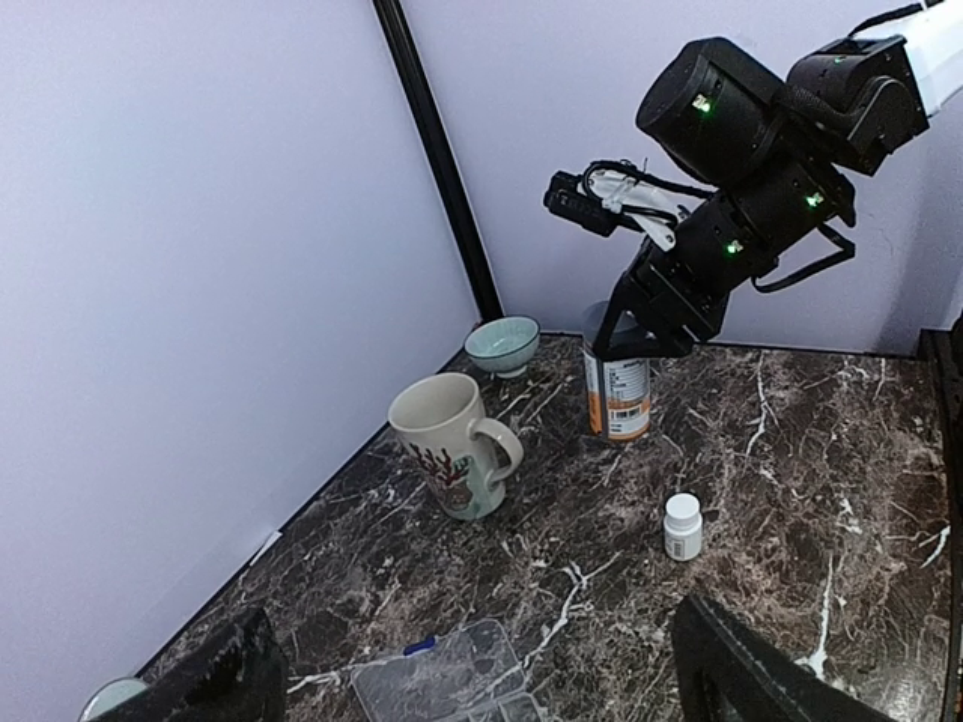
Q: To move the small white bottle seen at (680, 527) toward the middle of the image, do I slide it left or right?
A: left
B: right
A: A
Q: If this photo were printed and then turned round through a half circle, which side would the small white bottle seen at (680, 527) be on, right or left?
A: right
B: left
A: B
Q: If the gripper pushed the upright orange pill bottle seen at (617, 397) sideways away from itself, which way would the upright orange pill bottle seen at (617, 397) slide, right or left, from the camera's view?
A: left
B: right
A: B
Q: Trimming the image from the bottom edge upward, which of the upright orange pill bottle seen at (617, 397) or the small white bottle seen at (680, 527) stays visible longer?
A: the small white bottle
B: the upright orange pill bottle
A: B
